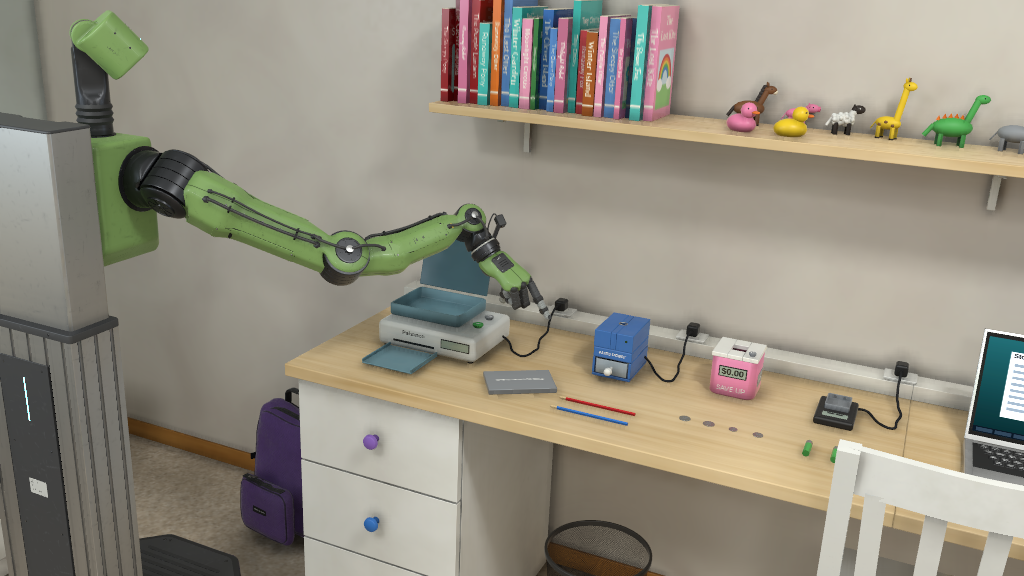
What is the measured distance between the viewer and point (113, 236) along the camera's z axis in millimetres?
1765

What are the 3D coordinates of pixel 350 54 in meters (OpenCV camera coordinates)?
(-0.434, -0.628, 2.540)

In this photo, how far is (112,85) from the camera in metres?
2.93

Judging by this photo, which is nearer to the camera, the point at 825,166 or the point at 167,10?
the point at 825,166

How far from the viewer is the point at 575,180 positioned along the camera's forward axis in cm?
236.5

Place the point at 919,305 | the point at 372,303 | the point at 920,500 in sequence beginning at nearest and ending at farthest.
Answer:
1. the point at 920,500
2. the point at 919,305
3. the point at 372,303

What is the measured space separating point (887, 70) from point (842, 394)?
2.321ft

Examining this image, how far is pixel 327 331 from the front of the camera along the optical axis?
2837 mm

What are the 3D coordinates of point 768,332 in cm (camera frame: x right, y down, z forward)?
(61.5, 10.7, 226.3)

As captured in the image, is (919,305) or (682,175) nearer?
(919,305)

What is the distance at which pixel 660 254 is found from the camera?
2.32 m

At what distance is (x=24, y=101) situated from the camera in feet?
9.85

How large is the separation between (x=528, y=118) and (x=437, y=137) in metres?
0.43

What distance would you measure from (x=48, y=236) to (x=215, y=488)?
5.130 ft

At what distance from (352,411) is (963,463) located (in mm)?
1259

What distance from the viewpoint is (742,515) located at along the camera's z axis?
95.47 inches

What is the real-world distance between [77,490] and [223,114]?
4.403 ft

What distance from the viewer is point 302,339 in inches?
113.67

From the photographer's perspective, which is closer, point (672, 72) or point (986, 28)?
point (986, 28)

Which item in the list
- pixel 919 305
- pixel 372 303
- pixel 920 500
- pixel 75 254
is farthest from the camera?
pixel 372 303

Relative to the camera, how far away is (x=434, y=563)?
213.9 centimetres

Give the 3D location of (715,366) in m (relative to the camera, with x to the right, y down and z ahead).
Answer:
(0.443, 0.171, 2.057)

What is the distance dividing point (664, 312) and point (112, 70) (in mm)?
1360
